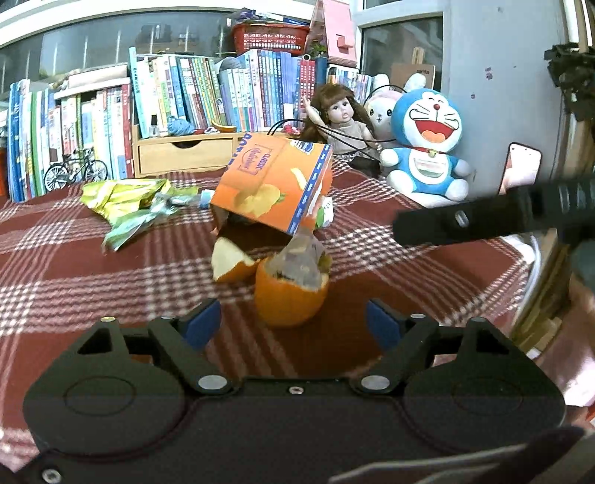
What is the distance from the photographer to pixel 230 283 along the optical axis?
230 millimetres

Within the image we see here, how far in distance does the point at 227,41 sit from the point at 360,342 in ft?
3.253

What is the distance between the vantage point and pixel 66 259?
0.228m

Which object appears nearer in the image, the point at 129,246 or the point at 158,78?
the point at 129,246

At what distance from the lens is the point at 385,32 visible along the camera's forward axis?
73.3cm

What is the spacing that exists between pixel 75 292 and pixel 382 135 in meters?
0.714

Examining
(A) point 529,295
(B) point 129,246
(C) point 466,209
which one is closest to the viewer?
(C) point 466,209

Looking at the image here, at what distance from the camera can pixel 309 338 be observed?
0.180 meters

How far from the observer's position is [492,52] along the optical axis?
0.413 m

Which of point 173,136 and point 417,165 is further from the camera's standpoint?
point 173,136

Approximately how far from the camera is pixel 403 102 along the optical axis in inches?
20.48

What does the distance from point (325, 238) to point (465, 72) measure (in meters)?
0.577

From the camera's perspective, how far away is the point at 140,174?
579mm

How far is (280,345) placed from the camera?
0.173 meters

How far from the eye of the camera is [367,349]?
17.3 cm

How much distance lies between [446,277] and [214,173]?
500 millimetres

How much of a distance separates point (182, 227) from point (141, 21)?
819mm

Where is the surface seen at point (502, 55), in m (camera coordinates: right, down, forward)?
(0.462, -0.401, 0.390)

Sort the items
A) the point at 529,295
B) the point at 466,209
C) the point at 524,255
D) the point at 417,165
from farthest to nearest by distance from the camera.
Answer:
the point at 417,165
the point at 529,295
the point at 524,255
the point at 466,209

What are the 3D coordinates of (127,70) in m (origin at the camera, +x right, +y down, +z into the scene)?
(-0.419, -0.407, 0.505)

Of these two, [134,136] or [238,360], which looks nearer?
[238,360]

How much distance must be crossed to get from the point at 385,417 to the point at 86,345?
0.091 m

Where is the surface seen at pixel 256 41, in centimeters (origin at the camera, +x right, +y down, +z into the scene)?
(-11.2, -53.5, 63.2)
